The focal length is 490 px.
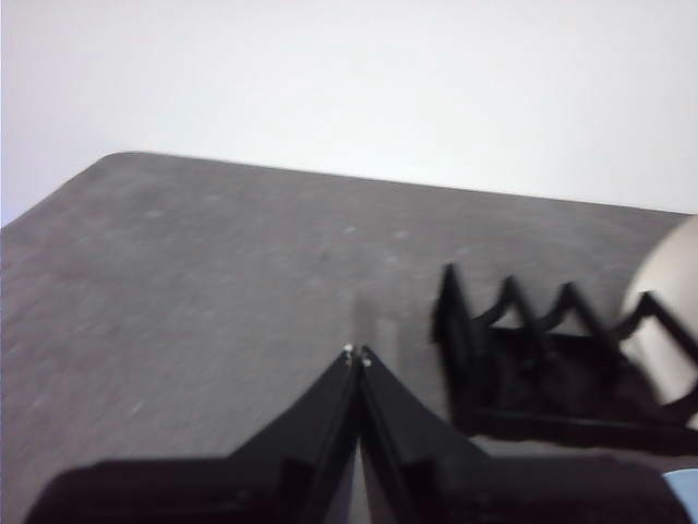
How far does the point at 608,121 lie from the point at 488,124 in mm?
181

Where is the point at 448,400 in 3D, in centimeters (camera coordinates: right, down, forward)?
(7.0, 10.5, 37.9)

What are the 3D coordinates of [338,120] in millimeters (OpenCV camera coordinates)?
(-28, -215, 750)

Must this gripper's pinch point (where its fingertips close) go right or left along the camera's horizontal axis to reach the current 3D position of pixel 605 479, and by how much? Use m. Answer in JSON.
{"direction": "right", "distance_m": 0.027}

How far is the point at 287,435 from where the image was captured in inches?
3.38

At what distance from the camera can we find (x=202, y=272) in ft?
1.611

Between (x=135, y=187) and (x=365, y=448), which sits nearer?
(x=365, y=448)

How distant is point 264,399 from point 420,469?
31.3cm

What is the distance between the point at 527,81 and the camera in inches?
28.46

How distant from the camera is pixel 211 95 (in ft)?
2.391

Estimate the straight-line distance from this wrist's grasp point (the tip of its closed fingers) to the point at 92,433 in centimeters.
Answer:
26.2

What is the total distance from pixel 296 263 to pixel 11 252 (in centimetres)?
27.4

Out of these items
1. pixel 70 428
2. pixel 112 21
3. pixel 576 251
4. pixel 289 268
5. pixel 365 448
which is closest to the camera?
pixel 365 448

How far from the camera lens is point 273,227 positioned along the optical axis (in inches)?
23.34

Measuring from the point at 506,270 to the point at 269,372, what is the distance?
1.046ft

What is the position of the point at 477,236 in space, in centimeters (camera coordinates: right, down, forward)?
(15.6, -3.4, 64.3)

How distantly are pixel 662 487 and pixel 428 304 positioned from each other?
0.441m

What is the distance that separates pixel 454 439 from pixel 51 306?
0.432 meters

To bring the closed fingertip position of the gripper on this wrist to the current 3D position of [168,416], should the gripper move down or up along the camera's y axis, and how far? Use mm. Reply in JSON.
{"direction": "down", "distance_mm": 77}

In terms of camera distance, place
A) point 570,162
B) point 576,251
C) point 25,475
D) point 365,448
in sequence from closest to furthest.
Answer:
point 365,448 < point 25,475 < point 576,251 < point 570,162

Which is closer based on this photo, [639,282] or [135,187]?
[639,282]

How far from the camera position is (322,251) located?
55.7cm

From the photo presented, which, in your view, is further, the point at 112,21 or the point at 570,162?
the point at 570,162

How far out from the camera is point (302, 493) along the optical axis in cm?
6.7

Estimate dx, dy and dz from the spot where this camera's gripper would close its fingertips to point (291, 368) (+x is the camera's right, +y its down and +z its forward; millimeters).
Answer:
(-51, 56, 256)

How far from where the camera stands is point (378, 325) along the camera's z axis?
17.76 inches

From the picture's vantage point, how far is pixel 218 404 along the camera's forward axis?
0.349m
